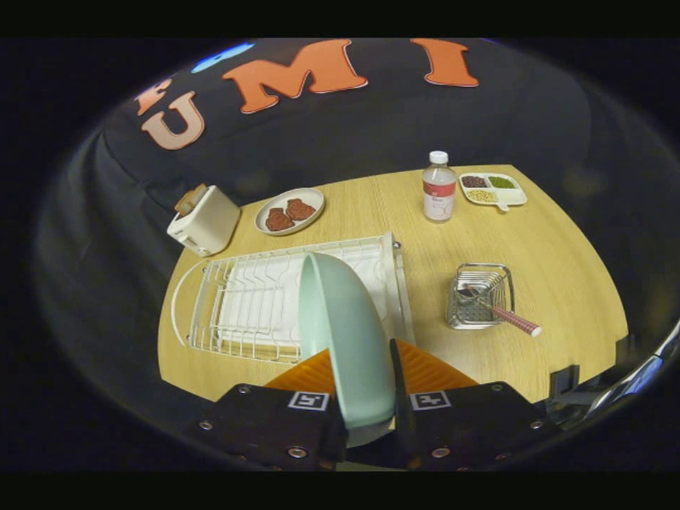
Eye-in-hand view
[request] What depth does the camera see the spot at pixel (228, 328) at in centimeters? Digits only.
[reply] 41.7
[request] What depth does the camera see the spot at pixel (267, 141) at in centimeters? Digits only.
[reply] 55.2
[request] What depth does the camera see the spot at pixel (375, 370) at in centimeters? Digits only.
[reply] 8.5
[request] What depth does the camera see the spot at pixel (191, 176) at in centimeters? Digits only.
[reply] 64.2
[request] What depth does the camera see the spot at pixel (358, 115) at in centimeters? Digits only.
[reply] 48.4
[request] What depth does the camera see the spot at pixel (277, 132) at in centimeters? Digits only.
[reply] 53.0
